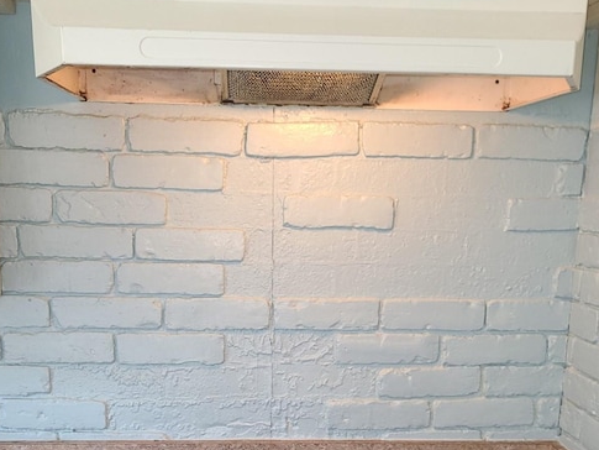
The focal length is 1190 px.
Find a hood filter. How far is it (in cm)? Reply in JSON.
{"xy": [301, 88], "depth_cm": 168.9}
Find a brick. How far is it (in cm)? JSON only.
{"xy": [66, 131], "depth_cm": 181.0}
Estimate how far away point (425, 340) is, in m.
1.917
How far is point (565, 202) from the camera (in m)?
1.888
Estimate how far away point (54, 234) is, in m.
1.843
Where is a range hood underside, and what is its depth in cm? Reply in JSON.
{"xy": [379, 95], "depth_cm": 178.9}
